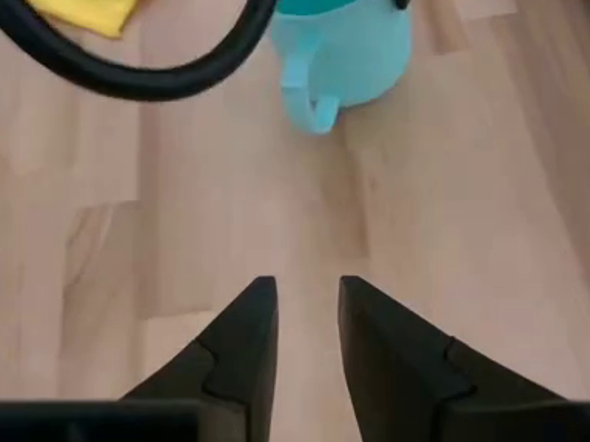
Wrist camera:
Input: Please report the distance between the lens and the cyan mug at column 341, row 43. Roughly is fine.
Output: I'd say 26 centimetres.
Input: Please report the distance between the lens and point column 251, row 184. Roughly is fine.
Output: I'd say 31 centimetres.
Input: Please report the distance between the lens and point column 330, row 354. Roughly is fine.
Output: I'd say 27 centimetres.
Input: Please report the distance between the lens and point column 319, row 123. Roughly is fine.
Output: I'd say 28 centimetres.
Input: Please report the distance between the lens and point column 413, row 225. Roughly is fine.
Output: I'd say 30 centimetres.
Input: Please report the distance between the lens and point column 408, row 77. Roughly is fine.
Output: I'd say 34 centimetres.
